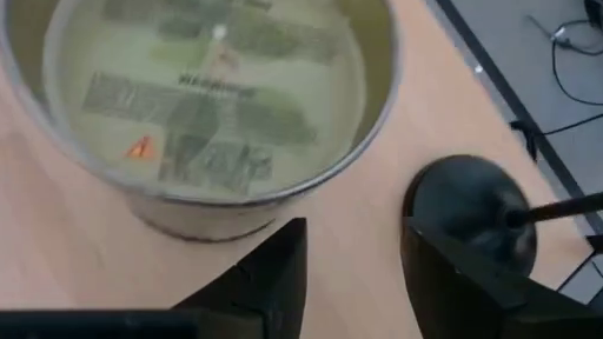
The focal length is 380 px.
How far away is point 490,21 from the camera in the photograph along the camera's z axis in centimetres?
156.4

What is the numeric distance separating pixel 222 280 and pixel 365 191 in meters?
0.127

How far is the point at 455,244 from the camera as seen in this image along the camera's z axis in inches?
3.35

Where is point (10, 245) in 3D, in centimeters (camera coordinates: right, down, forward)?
(-18.9, 4.9, 25.3)

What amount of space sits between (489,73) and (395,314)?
5.110ft

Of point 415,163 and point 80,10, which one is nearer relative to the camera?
point 80,10

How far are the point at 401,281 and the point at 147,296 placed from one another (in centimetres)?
18.4

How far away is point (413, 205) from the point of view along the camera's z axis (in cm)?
18.4

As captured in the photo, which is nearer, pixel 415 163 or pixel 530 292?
pixel 530 292

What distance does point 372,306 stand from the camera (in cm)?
17.4

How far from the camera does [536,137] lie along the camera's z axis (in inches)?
57.46

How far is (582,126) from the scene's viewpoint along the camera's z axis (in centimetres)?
154.0

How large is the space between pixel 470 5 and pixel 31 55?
178.2cm

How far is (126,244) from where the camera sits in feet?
0.919

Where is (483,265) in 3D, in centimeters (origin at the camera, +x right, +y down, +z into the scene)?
(3.6, 1.9, 7.4)

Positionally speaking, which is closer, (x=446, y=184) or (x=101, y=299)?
(x=446, y=184)

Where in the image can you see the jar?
(194, 82)

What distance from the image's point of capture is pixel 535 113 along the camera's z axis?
58.80 inches
